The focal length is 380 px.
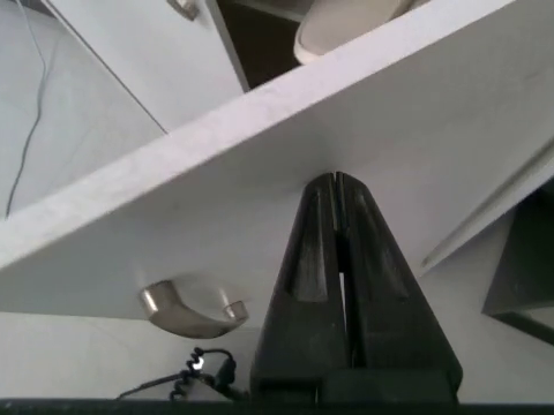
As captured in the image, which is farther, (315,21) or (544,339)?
(544,339)

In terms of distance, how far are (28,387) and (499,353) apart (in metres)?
1.136

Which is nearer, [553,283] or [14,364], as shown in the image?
[553,283]

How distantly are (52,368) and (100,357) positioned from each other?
132 mm

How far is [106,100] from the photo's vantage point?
1.212 meters

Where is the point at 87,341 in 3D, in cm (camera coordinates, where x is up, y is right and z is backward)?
(-34.4, -48.4, -100.6)

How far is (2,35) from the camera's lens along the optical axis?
1395 mm

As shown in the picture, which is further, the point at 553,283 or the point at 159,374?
the point at 159,374

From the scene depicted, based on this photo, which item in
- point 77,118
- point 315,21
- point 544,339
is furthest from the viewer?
point 77,118

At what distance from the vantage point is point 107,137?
3.843 feet

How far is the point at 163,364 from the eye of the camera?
945 millimetres

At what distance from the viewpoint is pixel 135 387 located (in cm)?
93.4

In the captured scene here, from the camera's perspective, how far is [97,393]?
93.6 centimetres

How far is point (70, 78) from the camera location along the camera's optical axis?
4.170 ft

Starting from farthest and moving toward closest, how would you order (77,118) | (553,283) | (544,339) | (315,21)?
(77,118), (544,339), (553,283), (315,21)

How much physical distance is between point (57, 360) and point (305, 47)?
1.030 m

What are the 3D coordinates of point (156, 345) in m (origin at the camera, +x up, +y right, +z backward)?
(-0.342, -0.297, -0.963)

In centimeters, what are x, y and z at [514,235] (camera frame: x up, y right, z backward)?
(-6.4, 53.7, -81.0)

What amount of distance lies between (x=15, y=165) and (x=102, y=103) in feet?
1.072

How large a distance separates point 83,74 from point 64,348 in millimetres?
837

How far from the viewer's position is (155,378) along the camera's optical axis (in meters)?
0.940

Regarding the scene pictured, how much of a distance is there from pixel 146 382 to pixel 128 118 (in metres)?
0.744

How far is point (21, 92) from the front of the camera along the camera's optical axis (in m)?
1.307
